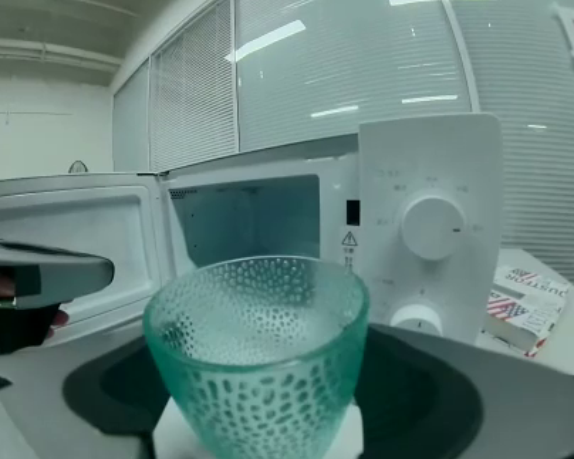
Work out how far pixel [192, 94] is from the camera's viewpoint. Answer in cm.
123.5 cm

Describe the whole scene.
A translucent green cup with a dimpled pattern is in the foreground, in front of a white microwave with its door open. The microwave has two round knobs on its right side, and a book with red and blue on its cover lies further right. Windows with blinds run along the wall behind.

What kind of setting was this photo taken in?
Indoors, beside windows with blinds

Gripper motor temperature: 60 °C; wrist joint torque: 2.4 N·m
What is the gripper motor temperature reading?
60 °C

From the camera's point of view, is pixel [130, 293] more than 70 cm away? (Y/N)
N

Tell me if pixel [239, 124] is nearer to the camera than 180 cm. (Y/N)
Y

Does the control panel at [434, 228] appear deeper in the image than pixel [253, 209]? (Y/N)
N

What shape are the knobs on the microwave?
The knobs are round.

